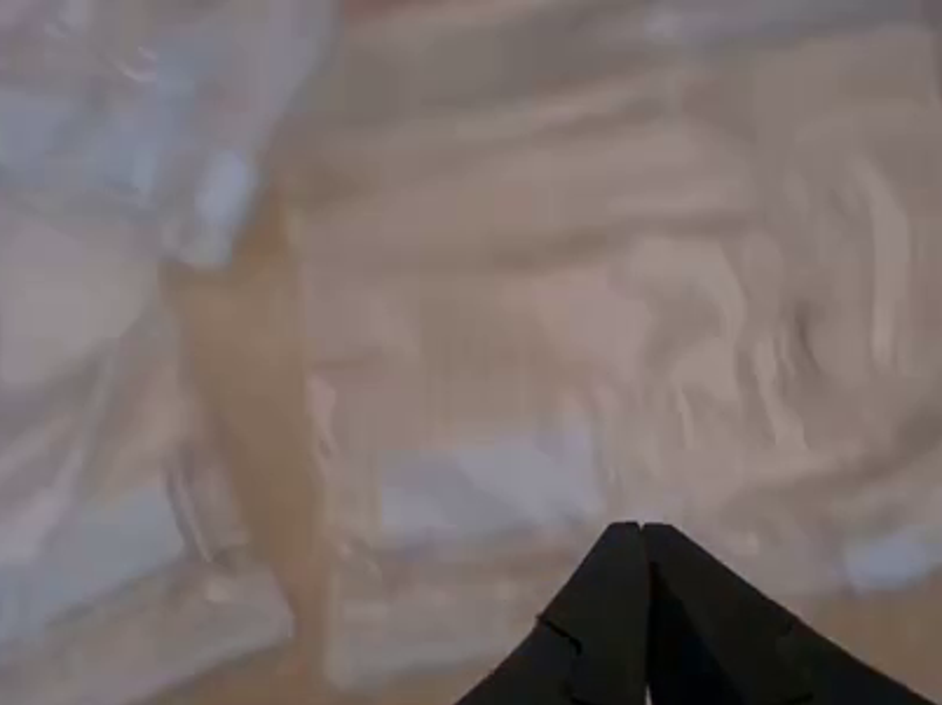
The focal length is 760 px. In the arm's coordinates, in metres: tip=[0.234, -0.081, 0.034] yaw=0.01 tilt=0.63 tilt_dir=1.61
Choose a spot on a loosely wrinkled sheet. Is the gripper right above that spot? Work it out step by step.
Loosely wrinkled sheet: pixel (692, 307)
Where the gripper would land: (631, 585)
Error right in the image ≈ 0.015 m
Error up in the image ≈ 0.058 m
Image right, in the arm's axes = (cos(yaw), sin(yaw)) = (cos(0.01), sin(0.01)) = (1.000, 0.010)
Image up, in the arm's axes = (-sin(yaw), cos(yaw)) = (-0.010, 1.000)
Move = error right × image right + error up × image up = 0.015 × (1.000, 0.010) + 0.058 × (-0.010, 1.000) = (0.014, 0.058) m
New position = tip + move = (0.234, -0.081) + (0.014, 0.058) = (0.248, -0.023) m
Length of the move = √(0.014² + 0.058²) = 0.060 m
Lined up (within 0.02 m)? 0.060 ≥ 0.02, so no
